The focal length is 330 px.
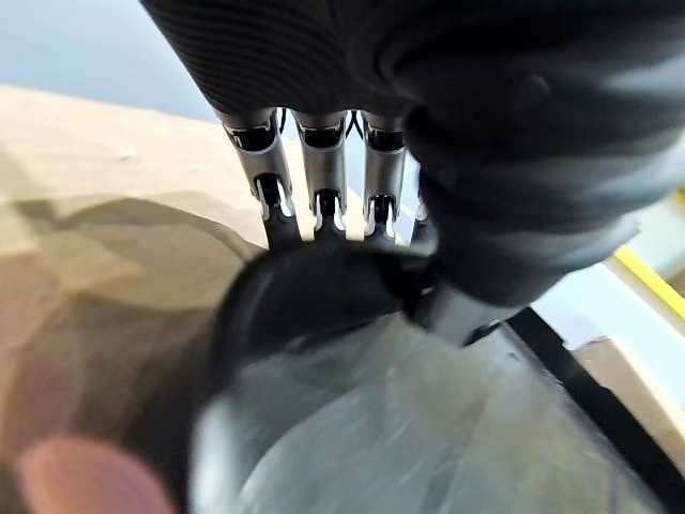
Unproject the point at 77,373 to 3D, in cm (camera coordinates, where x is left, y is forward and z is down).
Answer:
(8.9, 11.0, 3.2)

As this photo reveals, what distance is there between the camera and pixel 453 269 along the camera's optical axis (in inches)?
3.19

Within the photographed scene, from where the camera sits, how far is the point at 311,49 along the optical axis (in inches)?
2.68

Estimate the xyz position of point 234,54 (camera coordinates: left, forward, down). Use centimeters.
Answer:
(2.5, 7.3, -4.8)

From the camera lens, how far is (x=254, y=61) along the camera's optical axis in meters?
0.074

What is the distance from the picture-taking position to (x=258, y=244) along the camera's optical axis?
0.657 feet

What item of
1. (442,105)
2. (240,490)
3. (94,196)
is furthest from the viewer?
(94,196)

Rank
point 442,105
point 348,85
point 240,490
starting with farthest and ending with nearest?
point 240,490
point 348,85
point 442,105

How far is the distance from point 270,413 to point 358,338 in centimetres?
7.0

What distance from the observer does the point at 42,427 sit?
97mm

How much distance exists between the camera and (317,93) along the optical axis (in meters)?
0.083

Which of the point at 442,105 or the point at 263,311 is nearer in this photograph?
the point at 442,105

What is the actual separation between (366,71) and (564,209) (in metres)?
0.043

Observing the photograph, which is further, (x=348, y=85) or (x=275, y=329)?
(x=275, y=329)

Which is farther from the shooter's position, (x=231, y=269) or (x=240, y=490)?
(x=231, y=269)

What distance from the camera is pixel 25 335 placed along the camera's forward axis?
11.4 centimetres

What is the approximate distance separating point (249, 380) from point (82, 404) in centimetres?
5.3

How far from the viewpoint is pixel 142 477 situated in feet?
0.319

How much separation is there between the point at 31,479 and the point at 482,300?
13.0 cm

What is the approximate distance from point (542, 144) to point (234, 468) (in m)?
0.127

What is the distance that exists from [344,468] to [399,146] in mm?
133

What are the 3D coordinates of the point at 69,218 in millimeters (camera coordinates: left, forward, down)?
(128, 153, -26)

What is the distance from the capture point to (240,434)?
0.396ft
